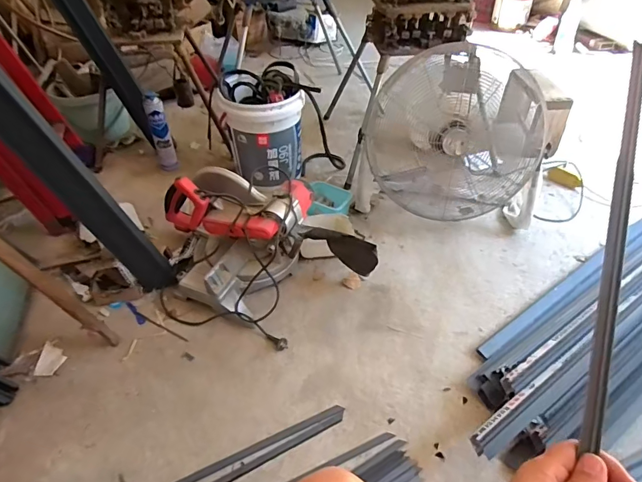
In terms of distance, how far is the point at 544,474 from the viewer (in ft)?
1.08

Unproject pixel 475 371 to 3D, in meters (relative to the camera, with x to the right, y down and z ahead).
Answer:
(0.391, 0.330, 1.034)

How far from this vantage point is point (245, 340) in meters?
1.14

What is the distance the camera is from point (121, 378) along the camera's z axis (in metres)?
1.07

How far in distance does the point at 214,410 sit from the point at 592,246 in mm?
1277

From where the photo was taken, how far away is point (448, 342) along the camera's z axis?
1.12 m

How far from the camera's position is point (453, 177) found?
147.2 centimetres

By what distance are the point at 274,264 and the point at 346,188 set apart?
1.741ft

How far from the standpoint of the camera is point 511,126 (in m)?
1.97

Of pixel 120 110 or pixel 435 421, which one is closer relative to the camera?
pixel 435 421

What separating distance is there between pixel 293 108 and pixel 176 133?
2.835 ft

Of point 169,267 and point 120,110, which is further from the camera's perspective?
point 120,110

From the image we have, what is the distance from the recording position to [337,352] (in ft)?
3.67

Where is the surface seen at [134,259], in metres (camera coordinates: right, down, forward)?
(-0.554, 0.057, 1.245)

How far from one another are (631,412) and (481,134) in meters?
1.14

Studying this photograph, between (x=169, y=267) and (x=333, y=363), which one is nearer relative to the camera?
(x=333, y=363)

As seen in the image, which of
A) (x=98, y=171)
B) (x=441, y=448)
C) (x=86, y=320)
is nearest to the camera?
(x=441, y=448)

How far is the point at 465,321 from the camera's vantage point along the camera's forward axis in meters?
1.17

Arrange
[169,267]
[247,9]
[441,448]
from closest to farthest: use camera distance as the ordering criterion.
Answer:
1. [441,448]
2. [169,267]
3. [247,9]

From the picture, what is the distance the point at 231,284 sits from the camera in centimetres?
119.2

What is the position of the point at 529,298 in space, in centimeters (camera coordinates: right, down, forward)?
(62.0, 17.1, 121.9)

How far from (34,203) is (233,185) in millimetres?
706

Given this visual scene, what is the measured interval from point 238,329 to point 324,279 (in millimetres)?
309
